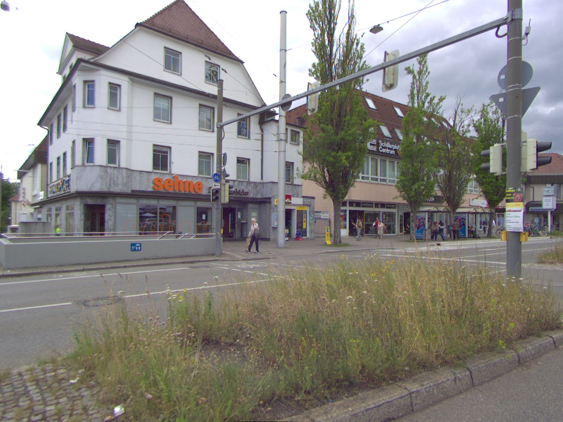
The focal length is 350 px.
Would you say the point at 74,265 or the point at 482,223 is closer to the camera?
the point at 74,265

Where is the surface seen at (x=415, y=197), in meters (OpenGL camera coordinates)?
(10.27, 1.00, -27.09)

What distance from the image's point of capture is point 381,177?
109 feet

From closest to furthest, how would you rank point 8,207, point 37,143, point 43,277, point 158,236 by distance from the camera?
point 43,277 → point 158,236 → point 37,143 → point 8,207

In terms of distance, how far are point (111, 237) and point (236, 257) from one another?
6210mm

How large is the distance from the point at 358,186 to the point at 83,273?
2435 centimetres

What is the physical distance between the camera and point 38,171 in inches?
1338

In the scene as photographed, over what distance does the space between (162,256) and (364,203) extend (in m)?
22.8

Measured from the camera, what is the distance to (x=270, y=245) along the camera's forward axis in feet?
62.9

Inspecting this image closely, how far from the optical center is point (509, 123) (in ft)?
23.9

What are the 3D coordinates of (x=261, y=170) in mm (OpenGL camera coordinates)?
(-1452, 2853, -25585)

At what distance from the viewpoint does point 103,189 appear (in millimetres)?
17870

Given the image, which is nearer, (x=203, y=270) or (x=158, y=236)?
(x=203, y=270)

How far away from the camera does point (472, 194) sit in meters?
42.5

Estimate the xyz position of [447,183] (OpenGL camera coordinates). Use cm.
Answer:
(1432, 229, -3064)

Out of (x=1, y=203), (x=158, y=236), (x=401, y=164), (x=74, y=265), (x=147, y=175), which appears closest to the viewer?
(x=74, y=265)

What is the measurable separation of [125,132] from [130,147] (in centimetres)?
86

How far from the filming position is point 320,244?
20269 millimetres

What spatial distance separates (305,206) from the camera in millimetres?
27252

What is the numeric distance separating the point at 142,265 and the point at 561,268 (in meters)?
12.9

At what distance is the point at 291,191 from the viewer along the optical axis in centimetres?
2624

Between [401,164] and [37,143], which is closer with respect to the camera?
[401,164]

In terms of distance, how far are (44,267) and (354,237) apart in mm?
20880
